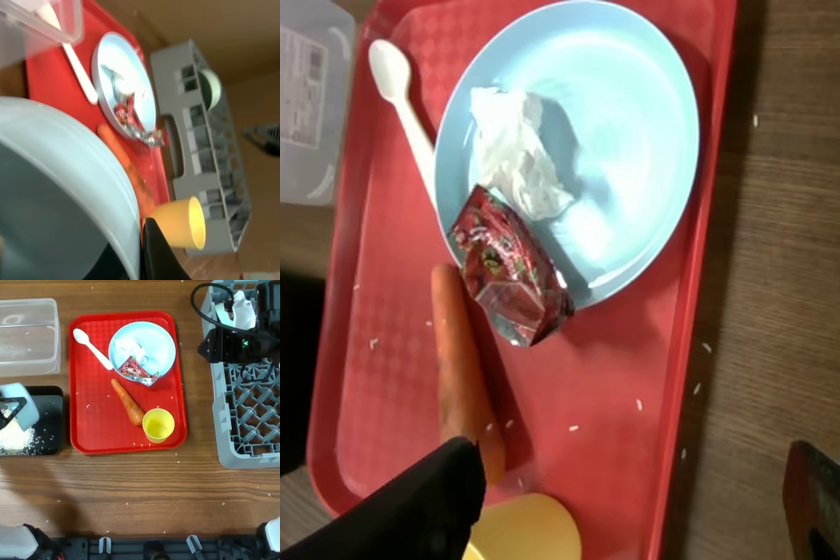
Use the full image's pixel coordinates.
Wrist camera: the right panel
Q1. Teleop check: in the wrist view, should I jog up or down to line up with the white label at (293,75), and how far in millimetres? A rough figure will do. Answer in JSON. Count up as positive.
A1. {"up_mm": 55}

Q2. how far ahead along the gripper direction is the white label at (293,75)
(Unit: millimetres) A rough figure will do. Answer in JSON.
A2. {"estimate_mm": 321}

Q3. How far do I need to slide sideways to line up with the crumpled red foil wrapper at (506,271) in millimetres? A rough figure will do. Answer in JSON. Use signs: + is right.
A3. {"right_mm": -73}

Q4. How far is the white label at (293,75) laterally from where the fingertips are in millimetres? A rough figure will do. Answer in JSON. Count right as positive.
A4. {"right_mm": -248}

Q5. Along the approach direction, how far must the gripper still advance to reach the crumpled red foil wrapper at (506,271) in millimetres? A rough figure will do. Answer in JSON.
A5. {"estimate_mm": 201}

